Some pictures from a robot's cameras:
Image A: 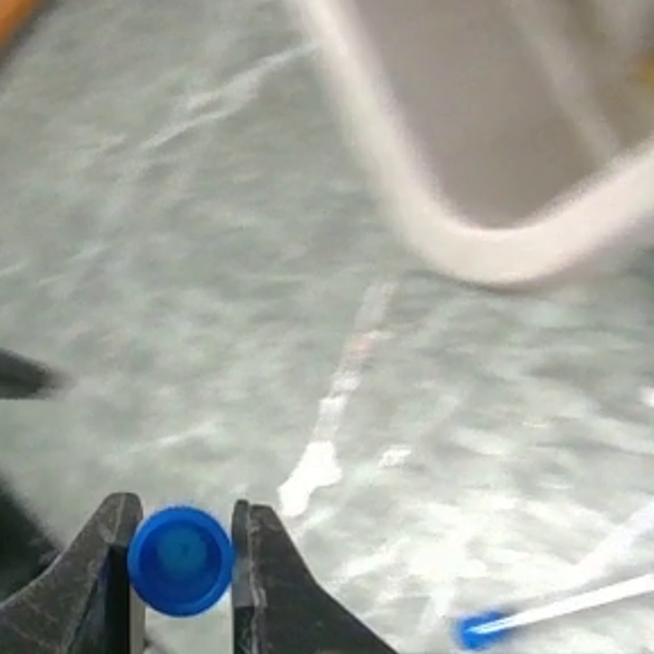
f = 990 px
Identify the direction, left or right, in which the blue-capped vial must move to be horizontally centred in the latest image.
right
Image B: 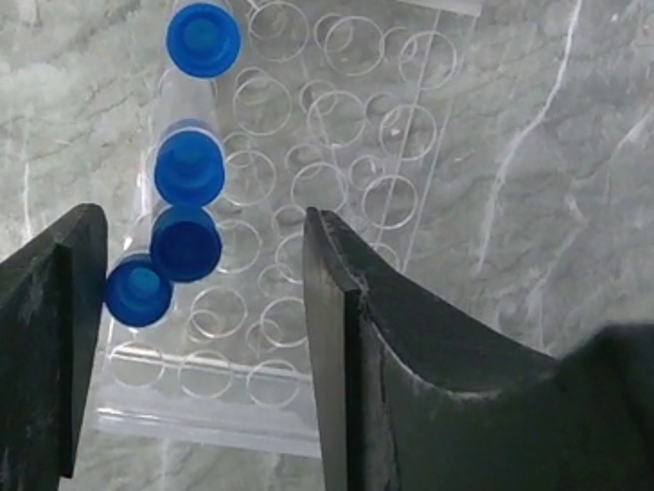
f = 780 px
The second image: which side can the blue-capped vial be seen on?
left
